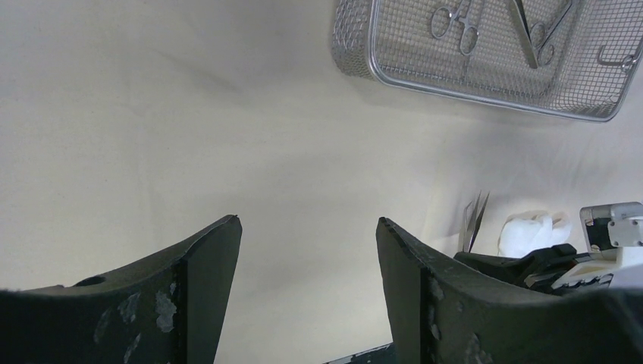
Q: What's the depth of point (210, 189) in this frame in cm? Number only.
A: 26.9
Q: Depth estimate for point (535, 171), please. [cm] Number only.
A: 45.3
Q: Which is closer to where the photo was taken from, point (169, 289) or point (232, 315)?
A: point (169, 289)
